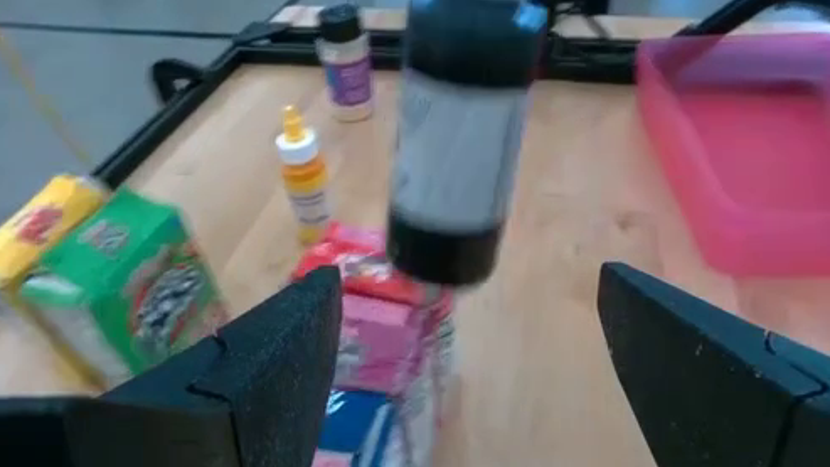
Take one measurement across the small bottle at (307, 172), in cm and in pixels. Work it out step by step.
Actual span ≈ 3.0 cm
Opposite edges: (283, 179), (323, 168)
Apparent span = sqrt((323 - 283)^2 + (179 - 168)^2) = 41 px
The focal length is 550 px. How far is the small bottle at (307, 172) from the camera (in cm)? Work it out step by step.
Depth = focal length * actual span / apparent span = 550 * 3.0 / 41 = 40.2 cm
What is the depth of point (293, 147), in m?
0.381
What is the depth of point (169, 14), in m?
3.250
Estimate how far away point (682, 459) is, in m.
0.079
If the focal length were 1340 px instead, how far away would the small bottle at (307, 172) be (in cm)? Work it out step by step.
Depth = focal length * actual span / apparent span = 1340 * 3.0 / 41 = 98.0 cm
